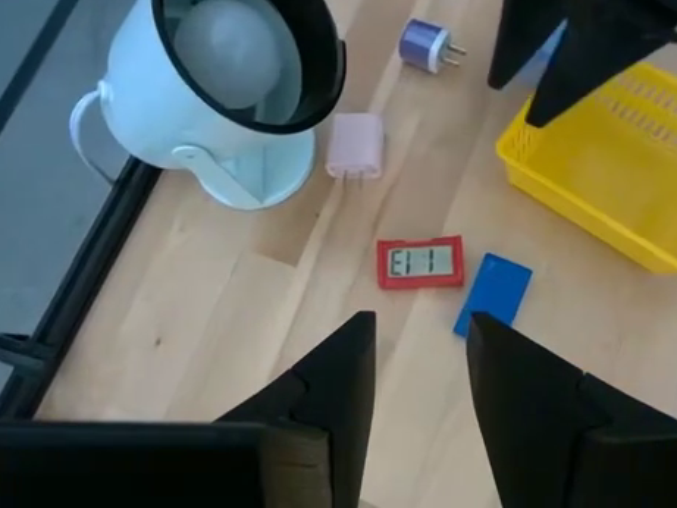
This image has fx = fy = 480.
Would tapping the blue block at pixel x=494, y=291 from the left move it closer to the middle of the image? no
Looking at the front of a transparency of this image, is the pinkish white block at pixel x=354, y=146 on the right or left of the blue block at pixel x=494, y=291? left
